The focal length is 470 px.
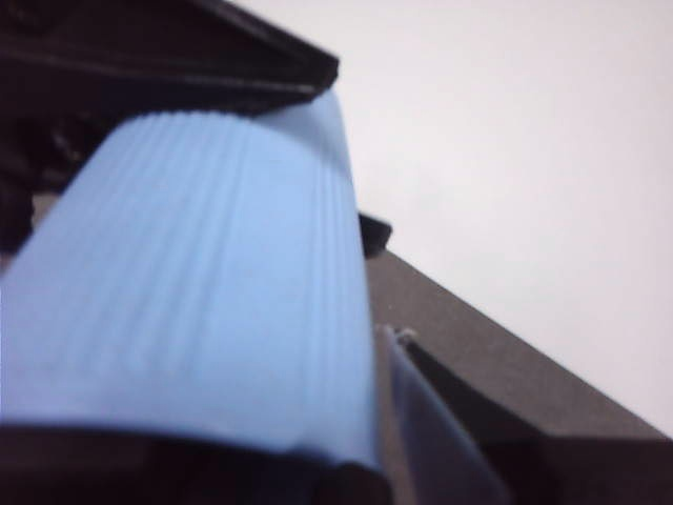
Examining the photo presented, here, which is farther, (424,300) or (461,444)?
(424,300)

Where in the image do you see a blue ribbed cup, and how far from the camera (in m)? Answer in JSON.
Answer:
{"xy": [211, 285], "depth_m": 0.068}

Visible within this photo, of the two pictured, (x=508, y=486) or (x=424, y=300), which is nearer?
(x=508, y=486)

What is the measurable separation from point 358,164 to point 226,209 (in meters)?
0.772

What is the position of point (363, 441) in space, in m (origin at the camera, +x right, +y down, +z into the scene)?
(0.003, 0.027, 0.067)

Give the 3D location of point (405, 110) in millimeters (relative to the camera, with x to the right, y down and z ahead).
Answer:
(97, -225, 761)

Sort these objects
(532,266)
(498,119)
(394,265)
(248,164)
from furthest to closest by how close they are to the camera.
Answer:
(394,265)
(532,266)
(498,119)
(248,164)

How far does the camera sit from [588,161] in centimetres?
69.3

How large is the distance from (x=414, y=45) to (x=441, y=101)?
0.298ft

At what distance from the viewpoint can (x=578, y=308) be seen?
0.788m

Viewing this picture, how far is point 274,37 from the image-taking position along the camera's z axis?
0.349 feet

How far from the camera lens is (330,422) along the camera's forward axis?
6.4cm

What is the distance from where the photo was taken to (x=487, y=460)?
73 mm

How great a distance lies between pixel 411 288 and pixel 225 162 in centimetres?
76.5

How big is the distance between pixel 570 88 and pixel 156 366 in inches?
28.91

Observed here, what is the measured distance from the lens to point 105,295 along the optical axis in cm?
6.4

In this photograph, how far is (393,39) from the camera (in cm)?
72.3

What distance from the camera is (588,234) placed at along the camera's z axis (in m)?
0.734
